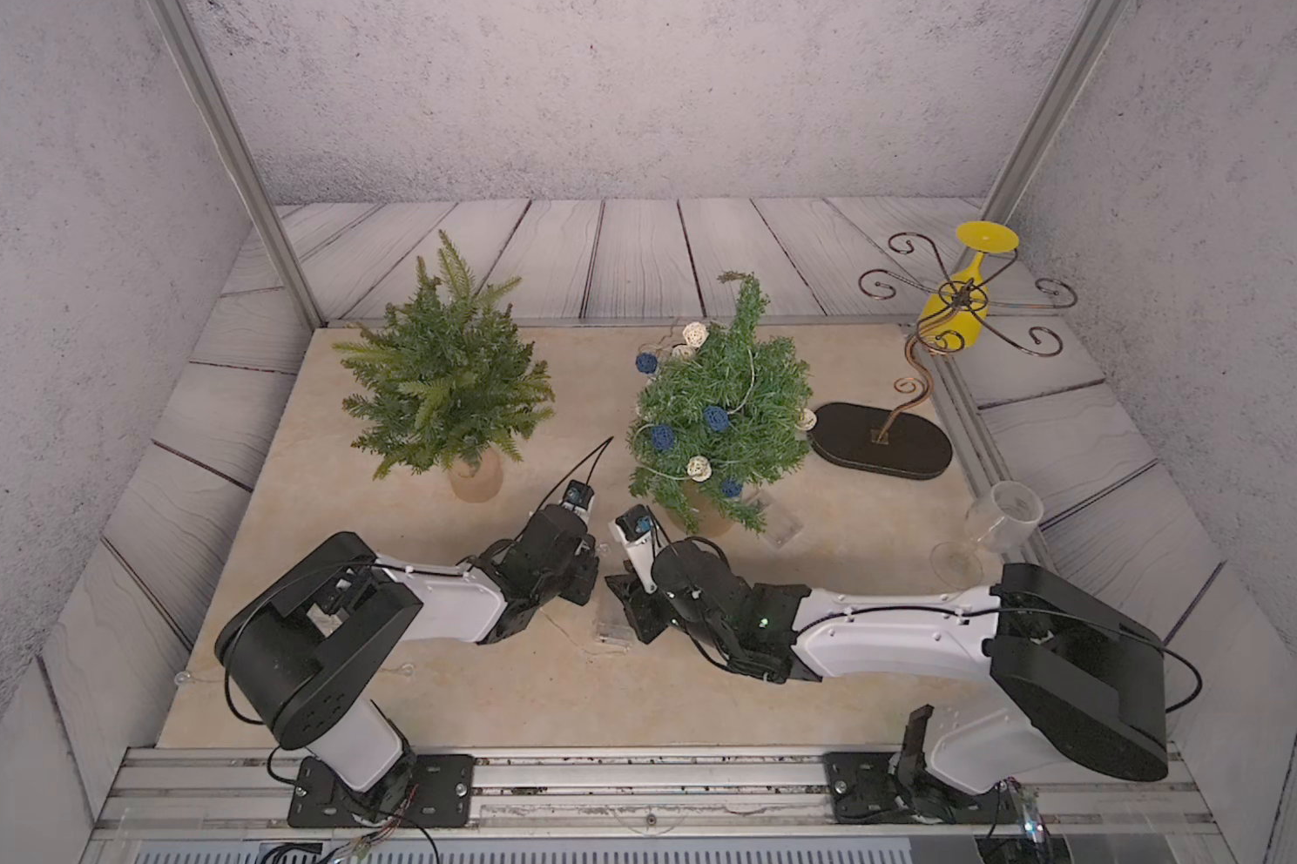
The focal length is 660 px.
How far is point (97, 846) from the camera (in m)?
0.72
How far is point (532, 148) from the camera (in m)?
1.02
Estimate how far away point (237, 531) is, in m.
0.98
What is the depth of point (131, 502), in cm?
77.9
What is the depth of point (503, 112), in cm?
97.3
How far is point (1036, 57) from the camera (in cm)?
91.0
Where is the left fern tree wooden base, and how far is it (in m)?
(476, 473), 0.974 m
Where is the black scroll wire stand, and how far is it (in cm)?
(962, 307), 82.3 cm
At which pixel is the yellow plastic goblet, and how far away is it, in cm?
(954, 315), 84.0 cm
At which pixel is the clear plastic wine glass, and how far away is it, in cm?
(1013, 509), 78.1 cm
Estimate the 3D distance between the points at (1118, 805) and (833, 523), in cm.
42.2
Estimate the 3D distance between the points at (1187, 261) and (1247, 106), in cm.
16.5
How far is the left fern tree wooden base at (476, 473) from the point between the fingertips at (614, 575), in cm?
26.6
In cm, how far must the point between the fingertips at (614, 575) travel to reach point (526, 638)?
15.2
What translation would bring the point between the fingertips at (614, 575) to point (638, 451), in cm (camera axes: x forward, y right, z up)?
-0.4, 3.1, 15.8
